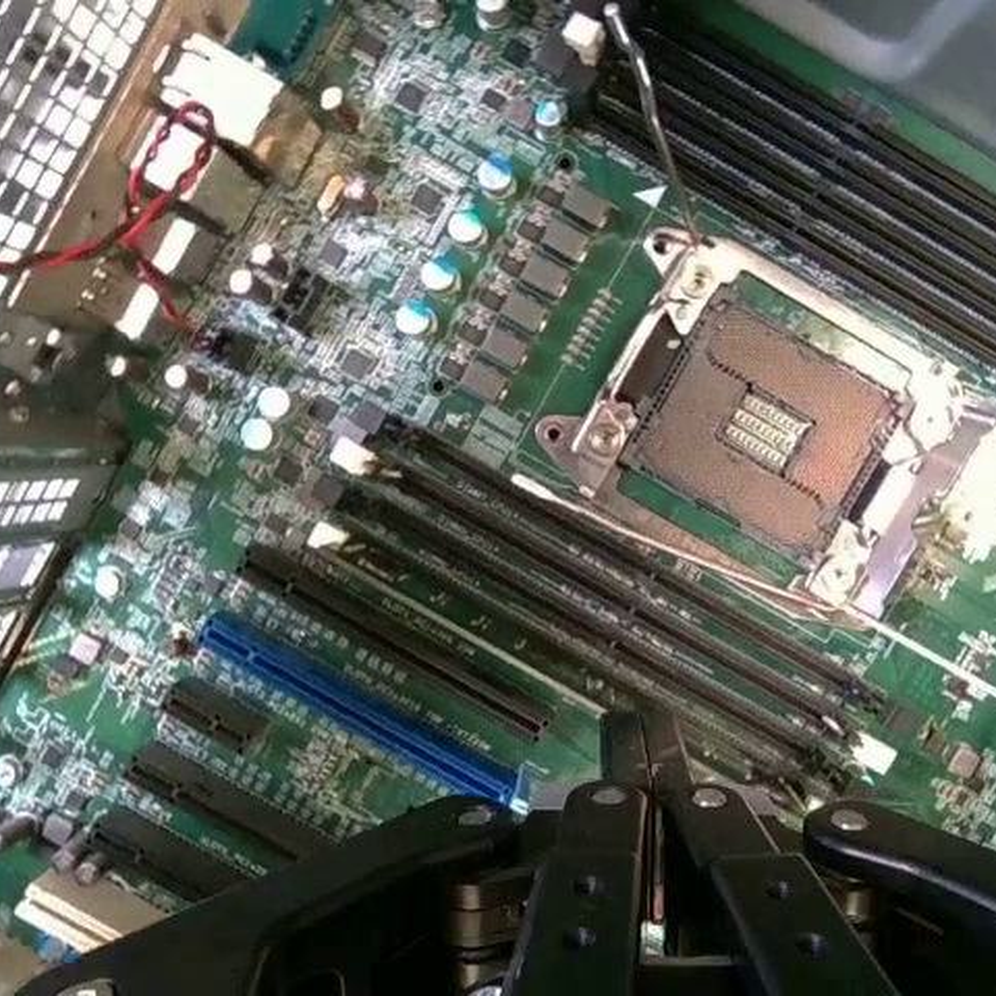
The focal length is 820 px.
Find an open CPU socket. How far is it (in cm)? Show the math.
Position in the image: (754, 428)
Edge pixels: (623, 352), (916, 494)
Apparent span = sqrt((916 - 623)^2 + (494 - 352)^2) = 326 px
Physical span: about 8.3 cm
Depth = focal length * physical span / apparent span = 820 * 8.3 / 326 = 20.9 cm
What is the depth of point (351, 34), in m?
0.208
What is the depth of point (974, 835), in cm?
21.7
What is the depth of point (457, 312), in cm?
21.3
